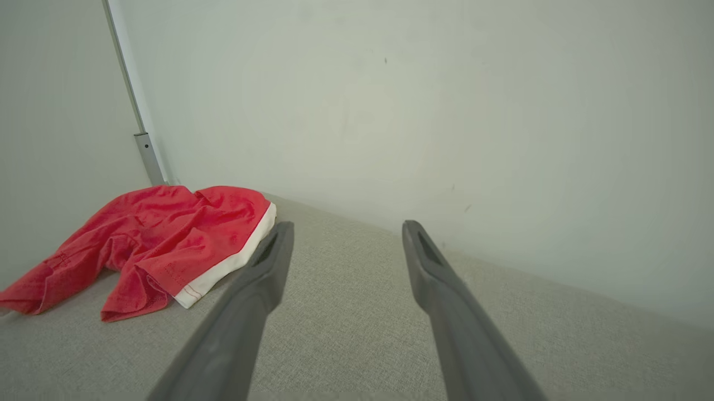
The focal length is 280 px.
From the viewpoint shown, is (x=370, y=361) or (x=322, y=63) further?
(x=322, y=63)

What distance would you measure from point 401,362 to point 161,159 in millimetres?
1158

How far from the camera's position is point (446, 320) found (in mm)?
69

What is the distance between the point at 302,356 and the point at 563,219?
424mm

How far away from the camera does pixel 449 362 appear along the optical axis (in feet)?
0.214

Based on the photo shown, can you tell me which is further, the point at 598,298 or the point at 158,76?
the point at 158,76

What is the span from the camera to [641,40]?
0.989 ft

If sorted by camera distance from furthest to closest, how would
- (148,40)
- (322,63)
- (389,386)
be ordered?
(148,40), (322,63), (389,386)

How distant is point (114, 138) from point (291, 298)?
101.8cm

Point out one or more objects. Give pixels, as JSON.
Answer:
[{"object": "garment", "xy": [161, 239]}]

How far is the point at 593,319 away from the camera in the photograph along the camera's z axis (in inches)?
10.18

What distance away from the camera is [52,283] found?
10.03 inches

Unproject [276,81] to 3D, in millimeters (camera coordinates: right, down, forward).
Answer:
(-178, -263, 608)

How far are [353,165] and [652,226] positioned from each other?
483 mm

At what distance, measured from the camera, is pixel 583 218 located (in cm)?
39.8

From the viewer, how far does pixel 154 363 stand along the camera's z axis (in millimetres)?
209

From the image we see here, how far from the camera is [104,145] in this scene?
86.8cm

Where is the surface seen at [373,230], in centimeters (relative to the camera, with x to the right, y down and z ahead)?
(2.5, 4.7, 40.1)
